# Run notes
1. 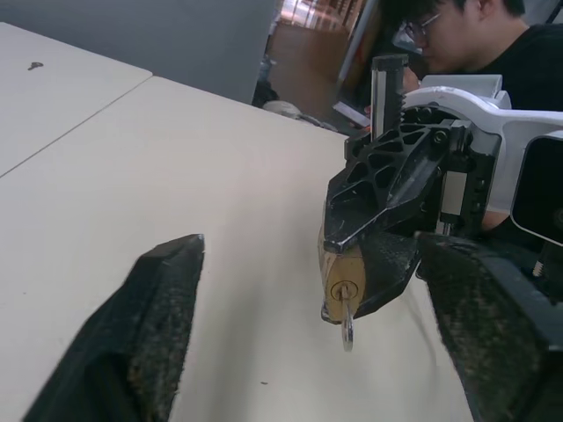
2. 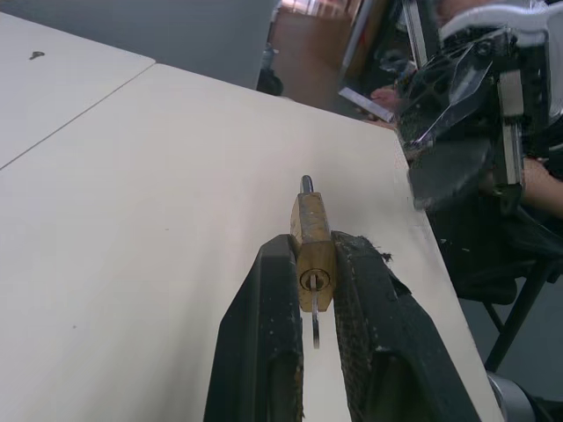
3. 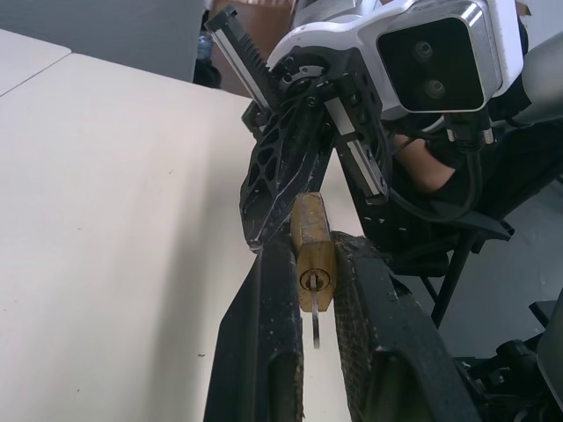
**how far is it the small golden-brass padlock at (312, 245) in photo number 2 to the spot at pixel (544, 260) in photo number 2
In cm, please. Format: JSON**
{"result_cm": 97.8}

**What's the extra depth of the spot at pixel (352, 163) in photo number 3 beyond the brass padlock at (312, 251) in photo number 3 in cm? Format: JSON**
{"result_cm": 7.2}

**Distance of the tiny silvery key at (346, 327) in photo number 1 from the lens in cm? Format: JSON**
{"result_cm": 10.7}

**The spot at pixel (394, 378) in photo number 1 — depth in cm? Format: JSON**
{"result_cm": 23.3}

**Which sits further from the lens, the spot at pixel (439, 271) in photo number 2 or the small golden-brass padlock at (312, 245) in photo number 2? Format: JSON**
{"result": "spot at pixel (439, 271) in photo number 2"}

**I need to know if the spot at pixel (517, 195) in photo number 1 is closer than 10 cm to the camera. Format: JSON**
{"result": false}

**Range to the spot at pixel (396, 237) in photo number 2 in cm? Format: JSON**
{"result_cm": 33.5}

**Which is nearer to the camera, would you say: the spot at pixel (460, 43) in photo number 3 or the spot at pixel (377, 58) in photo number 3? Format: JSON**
{"result": "spot at pixel (460, 43) in photo number 3"}

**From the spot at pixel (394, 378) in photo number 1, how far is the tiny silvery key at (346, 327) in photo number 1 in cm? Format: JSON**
{"result_cm": 15.7}

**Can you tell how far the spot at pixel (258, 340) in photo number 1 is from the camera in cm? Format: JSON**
{"result_cm": 22.4}

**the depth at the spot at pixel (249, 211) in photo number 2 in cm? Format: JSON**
{"result_cm": 30.5}

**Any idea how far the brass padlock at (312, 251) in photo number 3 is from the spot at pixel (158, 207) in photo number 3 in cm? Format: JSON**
{"result_cm": 23.0}

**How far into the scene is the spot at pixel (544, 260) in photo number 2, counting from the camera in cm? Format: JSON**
{"result_cm": 83.0}

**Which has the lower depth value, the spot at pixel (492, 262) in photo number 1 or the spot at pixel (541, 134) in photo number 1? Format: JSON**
{"result": "spot at pixel (492, 262) in photo number 1"}

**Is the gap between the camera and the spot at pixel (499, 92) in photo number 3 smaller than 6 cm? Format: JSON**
{"result": false}

